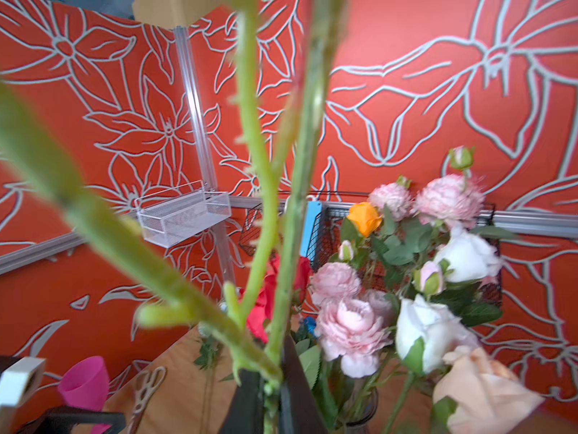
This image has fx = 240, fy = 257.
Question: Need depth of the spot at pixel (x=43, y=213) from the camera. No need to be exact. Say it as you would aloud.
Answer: Fifty-two centimetres.

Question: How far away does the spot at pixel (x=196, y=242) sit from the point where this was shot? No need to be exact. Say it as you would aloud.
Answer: Ninety-one centimetres.

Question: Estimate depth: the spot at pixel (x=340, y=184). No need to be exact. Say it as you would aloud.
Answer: Sixty-four centimetres.

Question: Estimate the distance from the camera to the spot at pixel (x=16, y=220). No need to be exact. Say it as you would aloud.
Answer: Forty-nine centimetres.

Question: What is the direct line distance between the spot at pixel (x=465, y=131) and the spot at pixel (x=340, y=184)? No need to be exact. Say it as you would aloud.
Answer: Twenty-six centimetres.

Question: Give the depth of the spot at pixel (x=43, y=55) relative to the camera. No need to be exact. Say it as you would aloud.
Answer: Fifty centimetres.

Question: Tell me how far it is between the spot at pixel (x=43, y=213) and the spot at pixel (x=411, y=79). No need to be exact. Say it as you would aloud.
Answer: Eighty-five centimetres.

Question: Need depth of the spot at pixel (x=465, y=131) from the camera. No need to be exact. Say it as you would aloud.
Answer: Forty-seven centimetres.

